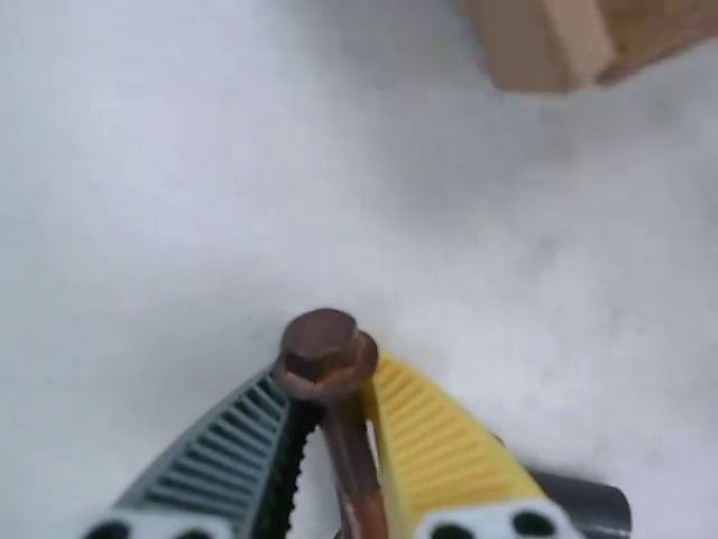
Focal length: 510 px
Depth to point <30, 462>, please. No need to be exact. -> about 16 cm
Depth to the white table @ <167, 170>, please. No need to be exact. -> about 12 cm
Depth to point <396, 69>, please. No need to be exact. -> about 11 cm
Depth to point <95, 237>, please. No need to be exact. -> about 13 cm
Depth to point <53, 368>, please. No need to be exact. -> about 14 cm
